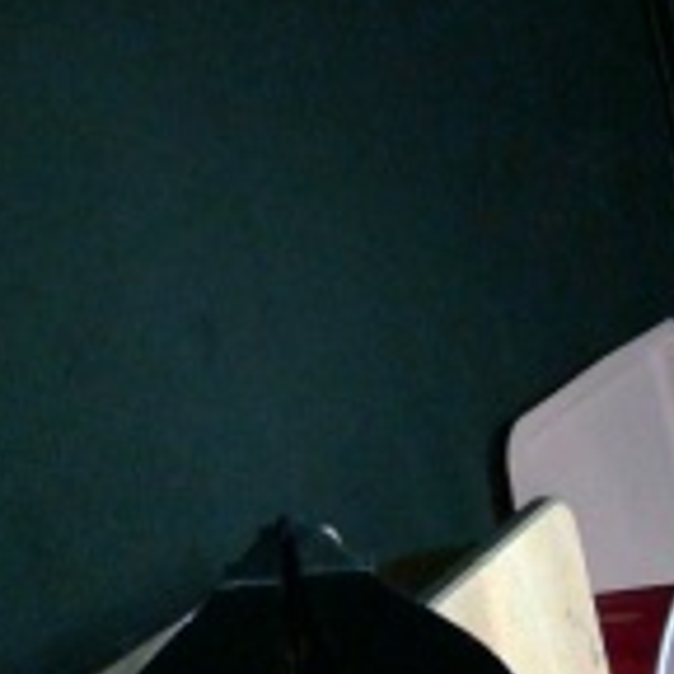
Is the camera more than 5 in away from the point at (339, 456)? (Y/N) Y
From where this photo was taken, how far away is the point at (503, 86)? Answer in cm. It's about 43.0 cm away.
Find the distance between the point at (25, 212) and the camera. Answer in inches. 9.1 in or so.
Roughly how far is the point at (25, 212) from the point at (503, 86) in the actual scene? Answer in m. My estimate is 0.286 m.
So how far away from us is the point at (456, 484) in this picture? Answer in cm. Its depth is about 35.0 cm.
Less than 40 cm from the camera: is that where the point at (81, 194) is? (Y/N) Y
